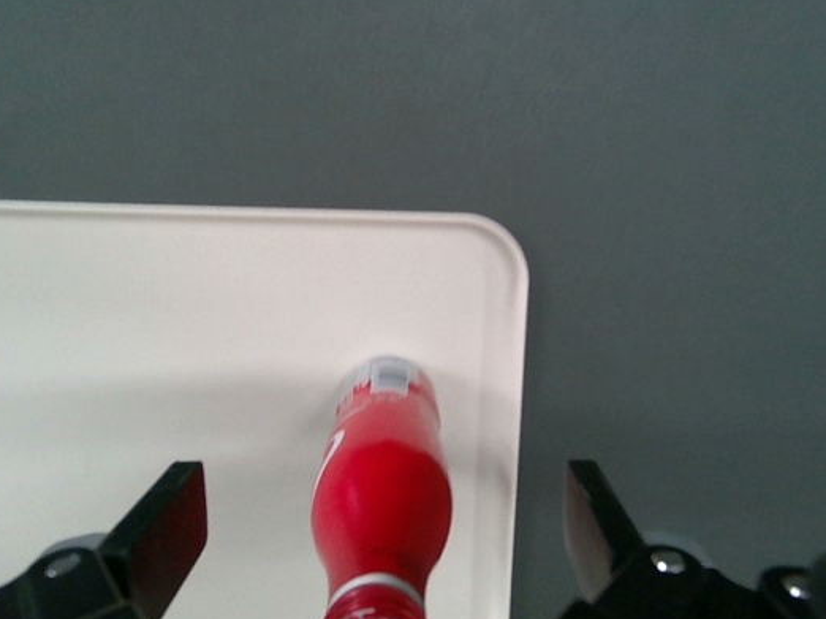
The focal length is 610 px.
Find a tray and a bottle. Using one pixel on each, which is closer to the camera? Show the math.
Tray: at (90, 347), depth ~ 29.7 cm
Bottle: at (383, 494), depth ~ 17.8 cm
Depths: 17.8 < 29.7
Closer to the camera: bottle
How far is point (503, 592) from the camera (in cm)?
32.2
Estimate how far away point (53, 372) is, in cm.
29.8
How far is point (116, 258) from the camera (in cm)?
29.3
